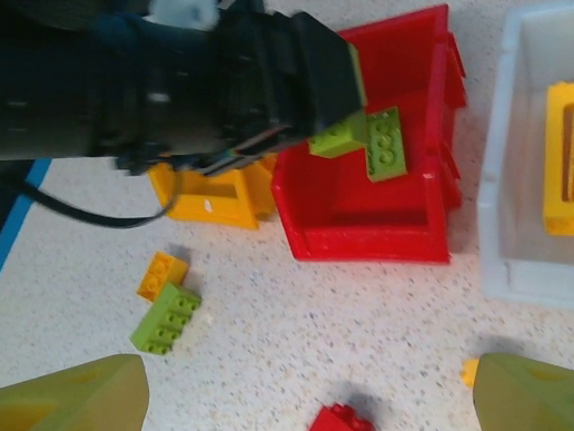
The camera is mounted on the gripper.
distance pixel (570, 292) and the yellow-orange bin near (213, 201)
28.4 cm

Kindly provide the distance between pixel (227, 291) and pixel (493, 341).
22.9 cm

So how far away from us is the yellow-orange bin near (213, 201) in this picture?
39.9 cm

